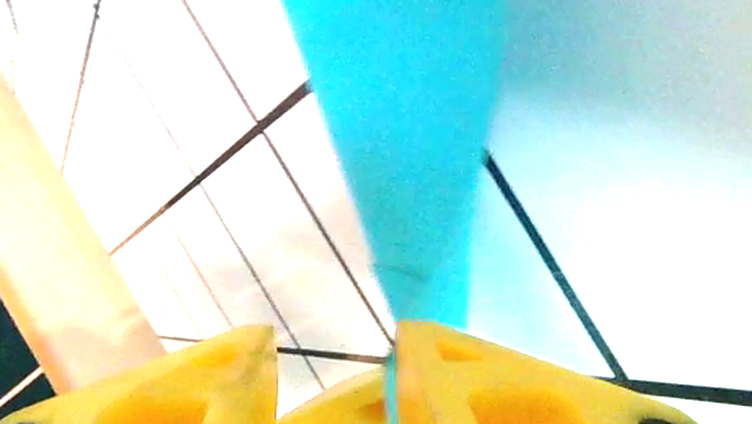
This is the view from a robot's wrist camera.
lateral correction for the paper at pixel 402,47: 17 millimeters to the right.
